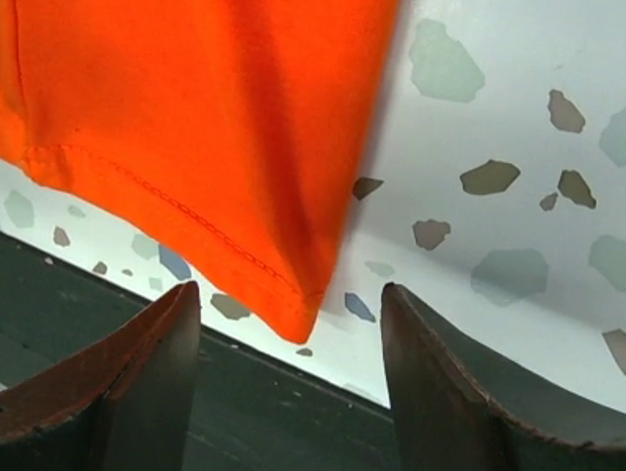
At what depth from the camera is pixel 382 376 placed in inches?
7.80

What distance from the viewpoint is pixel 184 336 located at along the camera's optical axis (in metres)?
0.12

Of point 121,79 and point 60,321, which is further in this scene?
point 60,321

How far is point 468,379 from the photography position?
0.09 meters

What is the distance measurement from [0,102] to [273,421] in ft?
0.50

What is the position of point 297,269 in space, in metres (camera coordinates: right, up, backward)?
(-0.004, -0.009, -0.171)

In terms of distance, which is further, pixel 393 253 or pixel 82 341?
pixel 82 341

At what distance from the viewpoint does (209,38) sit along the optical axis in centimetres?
14.4

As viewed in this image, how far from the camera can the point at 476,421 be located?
73mm

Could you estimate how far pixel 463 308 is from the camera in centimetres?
16.9

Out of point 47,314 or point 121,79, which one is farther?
point 47,314

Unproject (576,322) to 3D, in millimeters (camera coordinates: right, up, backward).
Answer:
(65, -22, -155)

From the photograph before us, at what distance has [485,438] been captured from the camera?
7.0 centimetres

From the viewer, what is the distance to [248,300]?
0.19 metres

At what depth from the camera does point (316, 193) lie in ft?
0.53

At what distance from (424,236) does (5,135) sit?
5.94 inches

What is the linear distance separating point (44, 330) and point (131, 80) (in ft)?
0.52

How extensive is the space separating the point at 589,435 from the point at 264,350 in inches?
6.47

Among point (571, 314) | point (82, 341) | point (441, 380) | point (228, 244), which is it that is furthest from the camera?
point (82, 341)

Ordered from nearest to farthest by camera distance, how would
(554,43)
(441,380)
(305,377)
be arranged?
1. (441,380)
2. (554,43)
3. (305,377)

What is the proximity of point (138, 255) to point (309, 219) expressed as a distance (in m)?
0.09

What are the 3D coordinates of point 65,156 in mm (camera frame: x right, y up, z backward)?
(-80, 26, -196)

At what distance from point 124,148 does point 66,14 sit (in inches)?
1.62
